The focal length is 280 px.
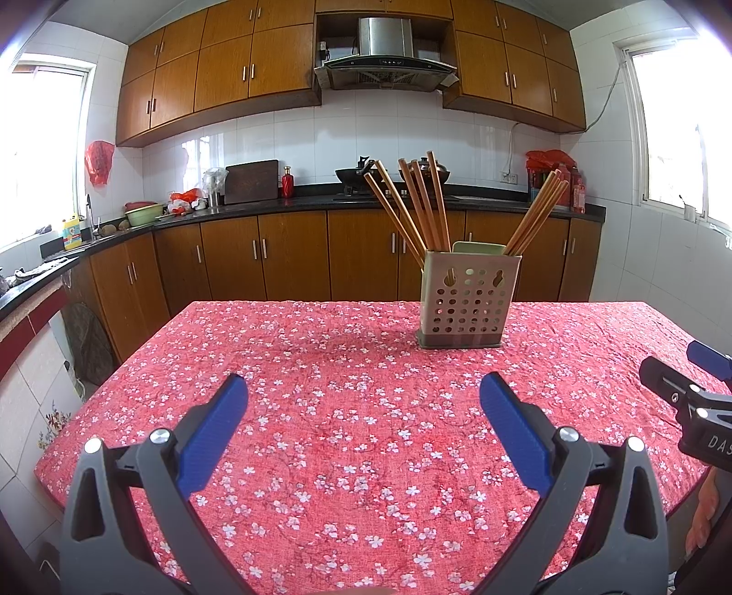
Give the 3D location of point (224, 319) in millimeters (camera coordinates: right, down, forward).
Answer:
(-258, 38, 472)

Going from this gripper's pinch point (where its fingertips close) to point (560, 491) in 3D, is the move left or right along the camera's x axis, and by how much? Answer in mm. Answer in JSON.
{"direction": "right", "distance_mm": 48}

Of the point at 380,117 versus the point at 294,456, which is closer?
the point at 294,456

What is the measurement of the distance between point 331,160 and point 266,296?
3.421 feet

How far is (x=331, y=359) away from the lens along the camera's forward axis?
0.37m

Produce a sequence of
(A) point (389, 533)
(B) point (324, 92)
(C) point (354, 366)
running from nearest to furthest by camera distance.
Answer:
(A) point (389, 533)
(C) point (354, 366)
(B) point (324, 92)

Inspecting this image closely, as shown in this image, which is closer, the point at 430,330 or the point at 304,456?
the point at 304,456

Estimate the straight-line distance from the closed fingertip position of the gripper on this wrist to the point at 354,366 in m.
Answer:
0.23

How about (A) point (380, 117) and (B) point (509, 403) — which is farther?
(A) point (380, 117)

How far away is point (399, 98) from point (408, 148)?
0.40m

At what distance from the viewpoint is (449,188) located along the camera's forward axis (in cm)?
189.3

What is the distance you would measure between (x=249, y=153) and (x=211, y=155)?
1.074ft

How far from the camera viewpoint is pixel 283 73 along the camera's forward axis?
1.23 m

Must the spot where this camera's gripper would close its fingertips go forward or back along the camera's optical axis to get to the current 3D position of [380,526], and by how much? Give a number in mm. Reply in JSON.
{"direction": "forward", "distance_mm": 29}

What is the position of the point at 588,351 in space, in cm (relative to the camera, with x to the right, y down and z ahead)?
(37.2, 8.7, 35.3)

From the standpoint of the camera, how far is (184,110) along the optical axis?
1252mm

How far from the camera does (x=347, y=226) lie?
56.56 inches

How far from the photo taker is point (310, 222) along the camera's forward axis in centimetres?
141.7

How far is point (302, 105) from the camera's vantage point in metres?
1.58

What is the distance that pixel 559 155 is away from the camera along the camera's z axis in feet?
5.26

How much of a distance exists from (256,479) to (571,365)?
16.62 inches

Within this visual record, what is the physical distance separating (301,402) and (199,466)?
0.24 meters

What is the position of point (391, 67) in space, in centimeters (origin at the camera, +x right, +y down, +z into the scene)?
(15.4, -132.8, 120.1)

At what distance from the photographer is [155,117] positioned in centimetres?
123.3

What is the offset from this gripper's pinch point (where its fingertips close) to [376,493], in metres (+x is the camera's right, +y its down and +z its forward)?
(0.009, 0.122, 0.058)

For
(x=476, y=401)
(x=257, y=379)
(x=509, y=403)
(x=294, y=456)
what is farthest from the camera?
(x=257, y=379)

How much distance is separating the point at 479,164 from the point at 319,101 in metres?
1.25
